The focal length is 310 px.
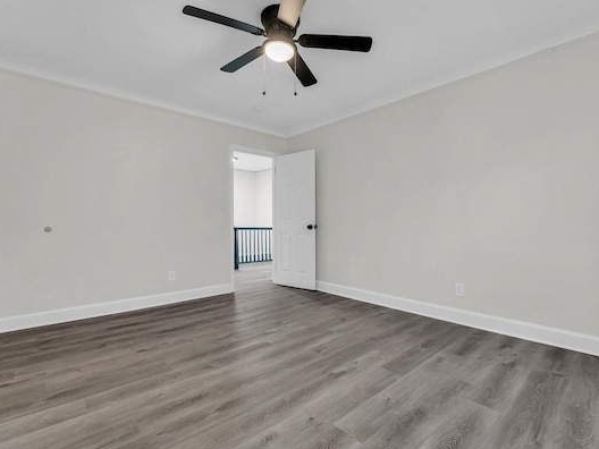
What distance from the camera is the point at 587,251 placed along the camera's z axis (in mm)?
2412

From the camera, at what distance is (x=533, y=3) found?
7.08 feet

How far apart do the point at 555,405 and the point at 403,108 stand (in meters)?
3.14

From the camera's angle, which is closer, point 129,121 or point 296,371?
point 296,371

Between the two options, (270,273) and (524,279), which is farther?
(270,273)

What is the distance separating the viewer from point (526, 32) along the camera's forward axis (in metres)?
2.47

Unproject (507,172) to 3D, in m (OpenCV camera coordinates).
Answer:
(1.97, -0.49, 2.83)

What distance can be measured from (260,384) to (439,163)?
111 inches

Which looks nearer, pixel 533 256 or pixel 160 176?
pixel 533 256

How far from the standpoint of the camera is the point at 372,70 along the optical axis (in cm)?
317

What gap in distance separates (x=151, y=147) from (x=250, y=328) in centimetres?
261

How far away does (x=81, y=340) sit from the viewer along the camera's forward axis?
9.47 feet

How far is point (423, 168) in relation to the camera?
3.49m

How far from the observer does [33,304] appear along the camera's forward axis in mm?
3241

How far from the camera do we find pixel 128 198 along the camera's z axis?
151 inches

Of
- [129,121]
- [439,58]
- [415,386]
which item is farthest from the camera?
[129,121]

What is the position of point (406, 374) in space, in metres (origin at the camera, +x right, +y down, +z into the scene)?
(0.76, 1.06, 2.15)

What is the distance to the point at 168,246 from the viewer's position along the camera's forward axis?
414 cm

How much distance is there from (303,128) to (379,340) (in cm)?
351

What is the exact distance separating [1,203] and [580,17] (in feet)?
17.3

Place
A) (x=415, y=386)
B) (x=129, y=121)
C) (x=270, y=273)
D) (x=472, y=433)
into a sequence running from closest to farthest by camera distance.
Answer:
(x=472, y=433), (x=415, y=386), (x=129, y=121), (x=270, y=273)

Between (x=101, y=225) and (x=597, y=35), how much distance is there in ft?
16.6

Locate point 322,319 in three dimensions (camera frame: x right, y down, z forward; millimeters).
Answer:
(263, 1042, 3391)
